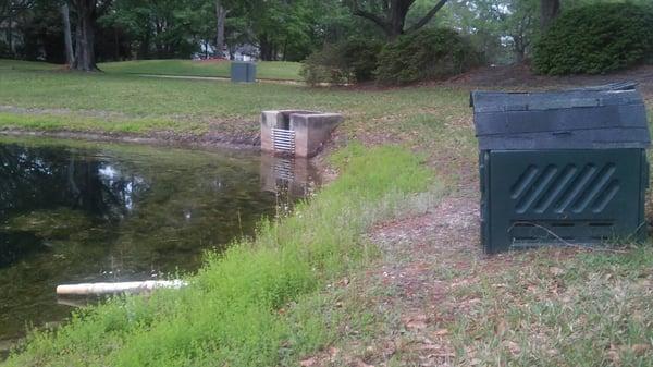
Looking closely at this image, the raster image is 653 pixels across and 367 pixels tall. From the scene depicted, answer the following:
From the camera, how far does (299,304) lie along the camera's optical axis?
18.7 feet

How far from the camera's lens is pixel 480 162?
20.4ft

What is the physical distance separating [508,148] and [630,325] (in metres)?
1.77

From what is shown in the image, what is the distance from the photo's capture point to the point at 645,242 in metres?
5.80

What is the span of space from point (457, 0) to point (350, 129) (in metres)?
36.1

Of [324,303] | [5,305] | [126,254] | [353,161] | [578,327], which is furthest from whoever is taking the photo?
[353,161]

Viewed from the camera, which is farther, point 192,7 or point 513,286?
point 192,7

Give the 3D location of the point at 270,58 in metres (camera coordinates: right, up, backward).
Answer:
(-4.48, 10.01, -64.62)

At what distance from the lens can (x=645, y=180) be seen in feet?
19.0

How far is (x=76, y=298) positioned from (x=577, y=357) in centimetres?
464

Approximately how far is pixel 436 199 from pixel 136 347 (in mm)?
4393

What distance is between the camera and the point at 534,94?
20.4ft

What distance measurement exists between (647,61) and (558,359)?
63.2 feet

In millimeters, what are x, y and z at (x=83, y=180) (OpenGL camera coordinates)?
(-4222, 57, -14031)

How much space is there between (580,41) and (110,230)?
1581cm

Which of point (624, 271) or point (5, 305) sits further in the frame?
point (5, 305)

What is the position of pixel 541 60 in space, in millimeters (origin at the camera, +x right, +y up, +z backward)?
(6141, 3514, -23094)

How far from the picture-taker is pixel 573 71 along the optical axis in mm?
22188

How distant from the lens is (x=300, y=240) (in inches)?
291

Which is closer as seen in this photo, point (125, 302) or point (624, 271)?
point (624, 271)

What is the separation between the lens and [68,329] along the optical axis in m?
6.08

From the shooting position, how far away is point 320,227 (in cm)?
798

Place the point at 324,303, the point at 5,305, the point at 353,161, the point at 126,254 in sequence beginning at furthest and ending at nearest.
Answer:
the point at 353,161
the point at 126,254
the point at 5,305
the point at 324,303
